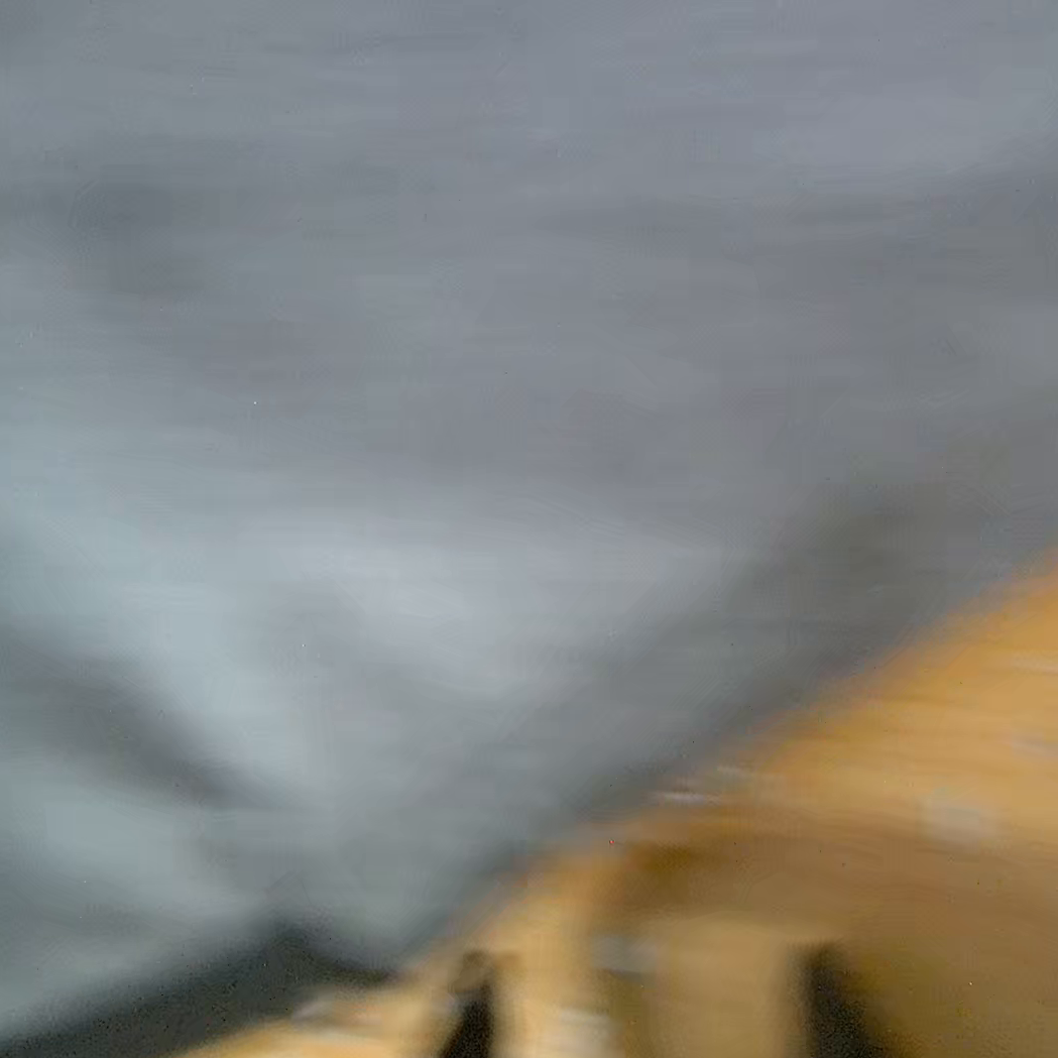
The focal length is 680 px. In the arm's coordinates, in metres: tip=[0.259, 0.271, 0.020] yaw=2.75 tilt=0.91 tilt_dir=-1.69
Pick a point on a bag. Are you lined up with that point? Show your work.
Bag: pixel (390, 420)
Going straight down, the gripper lands at: (655, 981)
Error right in the image ≈ -0.025 m
Error up in the image ≈ 0.070 m
Image right, in the arm's axes = (cos(yaw), sin(yaw)) = (cos(2.75), sin(2.75)) = (-0.924, 0.382)
Image up, in the arm's axes = (-sin(yaw), cos(yaw)) = (-0.382, -0.924)
Move = error right × image right + error up × image up = -0.025 × (-0.924, 0.382) + 0.070 × (-0.382, -0.924) = (-0.004, -0.074) m
Target = tip + move = (0.259, 0.271) + (-0.004, -0.074) = (0.255, 0.197) m
Length of the move = √((-0.004)² + (-0.074)²) = 0.074 m
Lined up (within 0.02 m)? 0.074 ≥ 0.02, so no
